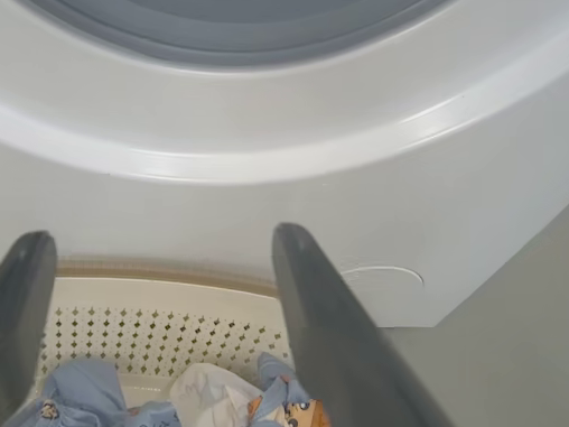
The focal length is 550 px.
Which is further off, the point at [462, 360] or the point at [46, 207]? Reply in plain English. Answer: In terms of distance to the camera, between the point at [462, 360] and the point at [46, 207] the larger belongs to the point at [462, 360].
Which one is more distant from the lens: the point at [180, 164] or the point at [260, 391]? Reply in plain English. Answer: Between the point at [180, 164] and the point at [260, 391], the more distant from the lens is the point at [260, 391].
Would you say the point at [59, 345] sits under 1 meter away from the camera? Reply YES or NO. Answer: YES
Does the gap between the lens and the point at [458, 177] exceed 1 meter? Reply YES or NO. Answer: NO
What depth would a depth sensor at the camera report for the point at [148, 224]? Reply in plain English. Answer: The estimated depth of the point at [148, 224] from the camera is 0.384 meters.
Quick check: how far is the point at [59, 345] from the point at [148, 224]? Reply in plain English. Answer: The distance separating the point at [59, 345] and the point at [148, 224] is roughly 0.142 meters.
How far is the point at [462, 360] to the point at [458, 177]? Reply in plain English. Answer: Measured in 3D, the distance from the point at [462, 360] to the point at [458, 177] is 0.269 meters.
